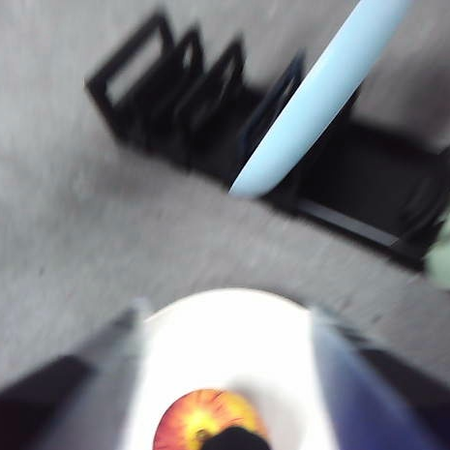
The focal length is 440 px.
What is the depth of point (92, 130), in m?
0.488
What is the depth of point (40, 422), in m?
0.069
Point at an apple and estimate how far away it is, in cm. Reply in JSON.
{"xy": [202, 413], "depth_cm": 26.0}
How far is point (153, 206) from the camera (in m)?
0.422
